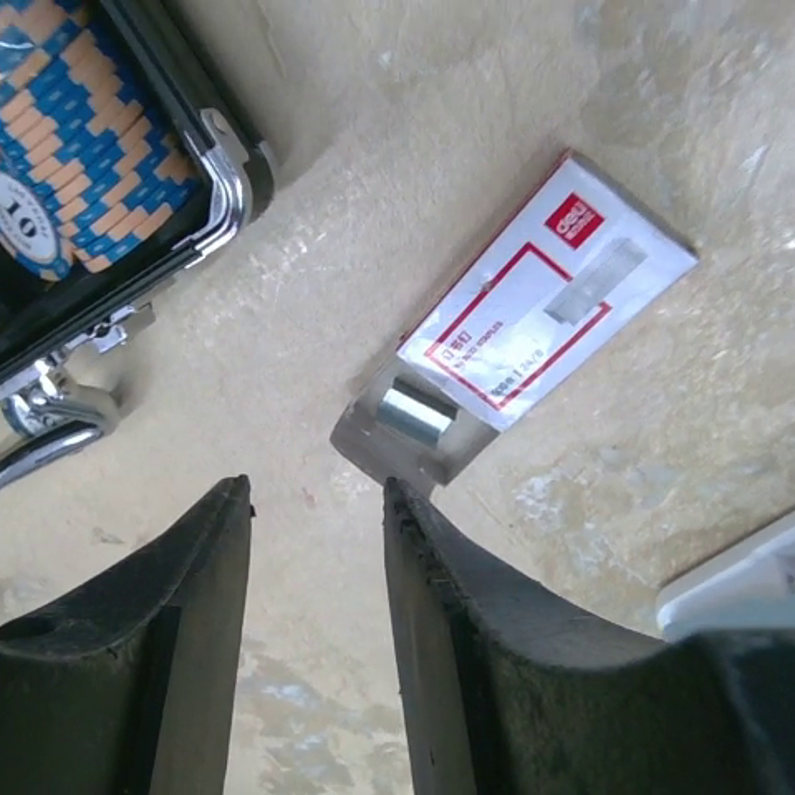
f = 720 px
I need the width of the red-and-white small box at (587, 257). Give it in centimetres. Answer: 4 centimetres or so.
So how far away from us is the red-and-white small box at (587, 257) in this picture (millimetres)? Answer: It's 172 millimetres away.
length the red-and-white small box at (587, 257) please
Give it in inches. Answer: close to 3 inches
